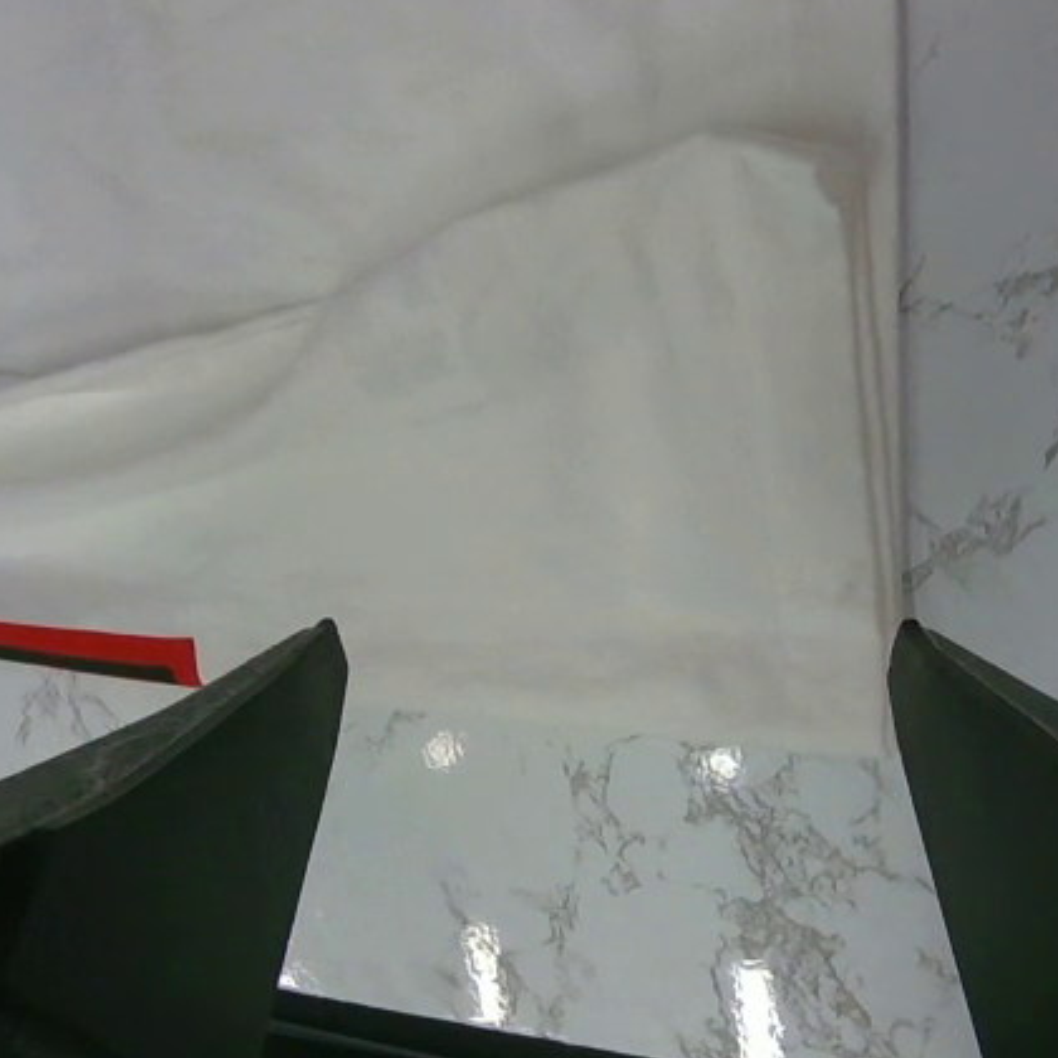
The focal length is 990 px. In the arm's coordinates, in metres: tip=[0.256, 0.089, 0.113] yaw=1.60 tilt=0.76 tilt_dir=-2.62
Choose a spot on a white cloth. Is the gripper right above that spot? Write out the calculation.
White cloth: at (560, 449)
Where the gripper would land: (788, 520)
Error right in the picture ≈ -0.062 m
Error up in the picture ≈ 0.015 m
Picture right, in the arm's axes = (cos(yaw), sin(yaw)) = (cos(1.60), sin(1.60)) = (-0.029, 1.000)
Picture up, in the arm's axes = (-sin(yaw), cos(yaw)) = (-1.000, -0.029)
Move = error right × picture right + error up × picture up = -0.062 × (-0.029, 1.000) + 0.015 × (-1.000, -0.029) = (-0.013, -0.062) m
New position = tip + move = (0.256, 0.089) + (-0.013, -0.062) = (0.243, 0.027) m
Length of the move = √((-0.013)² + (-0.062)²) = 0.063 m
Lined up (within 0.02 m)? 0.063 ≥ 0.02, so no
